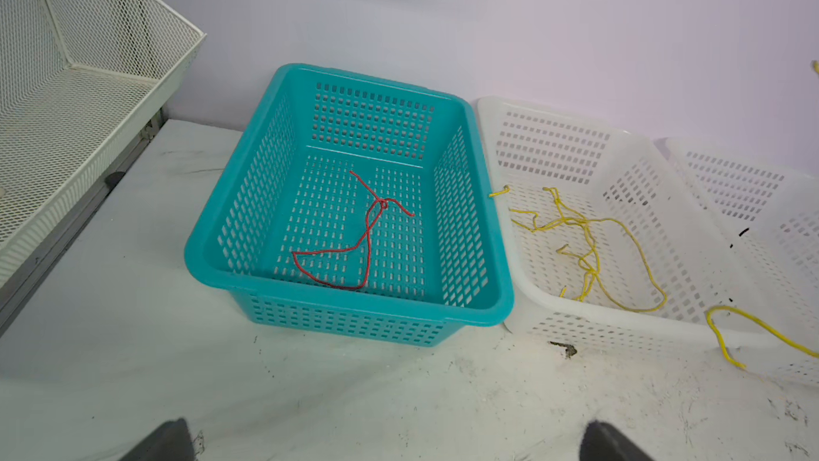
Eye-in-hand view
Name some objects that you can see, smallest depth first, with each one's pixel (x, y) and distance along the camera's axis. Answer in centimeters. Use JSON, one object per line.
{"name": "teal plastic basket", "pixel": [288, 186], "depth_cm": 50.8}
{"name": "white plastic basket", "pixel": [597, 169], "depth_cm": 62.2}

